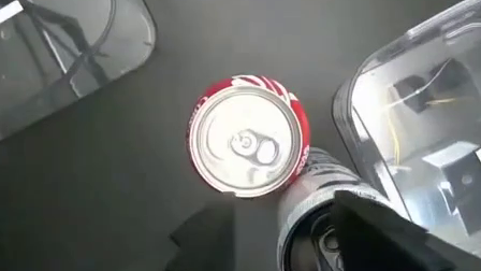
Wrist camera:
Depth aside, aligning with the dark grey can located at (308, 251) needs a move of 1 cm to the right and 3 cm down.
The separation between the fingertips and the red can located at (249, 148) measures 6 cm.
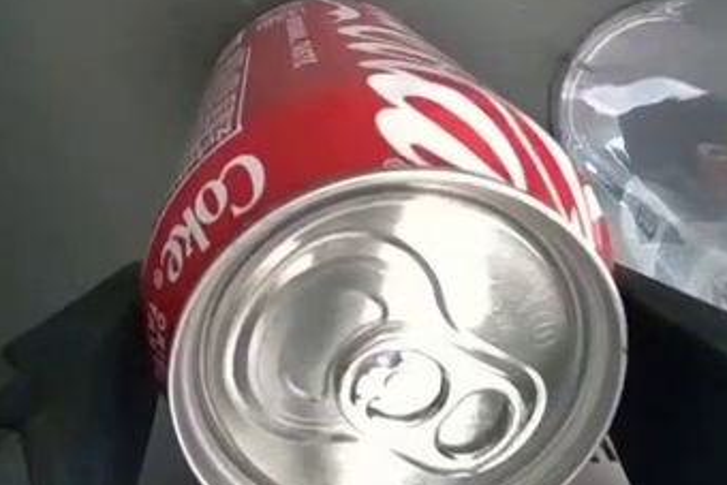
Depth aside, aligning with the red Coke can located at (358, 165) needs a move of 1 cm to the left and 3 cm up.
